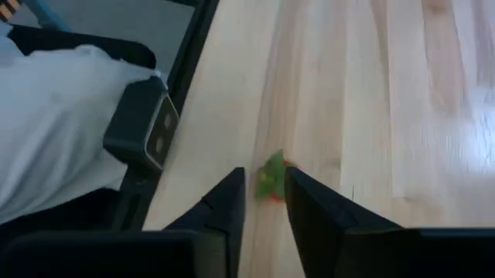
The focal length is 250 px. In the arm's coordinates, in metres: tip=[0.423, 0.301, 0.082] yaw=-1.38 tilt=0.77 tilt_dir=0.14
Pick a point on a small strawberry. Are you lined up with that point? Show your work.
Small strawberry: at (272, 179)
Going straight down, the gripper lands at: (253, 208)
Gap right in the image ≈ 0.016 m
Gap up in the image ≈ 0.022 m
Image right, in the arm's axes = (cos(yaw), sin(yaw)) = (cos(-1.38), sin(-1.38)) = (0.190, -0.982)
Image up, in the arm's axes = (-sin(yaw), cos(yaw)) = (0.982, 0.190)
Move = gap right · image right + gap up · image up = 0.016 · (0.190, -0.982) + 0.022 · (0.982, 0.190) = (0.025, -0.012) m
Goal = tip + move = (0.423, 0.301) + (0.025, -0.012) = (0.448, 0.289) m
Distance to move = √(0.025² + (-0.012)²) = 0.028 m
Lined up (within 0.02 m)? 0.028 ≥ 0.02, so no
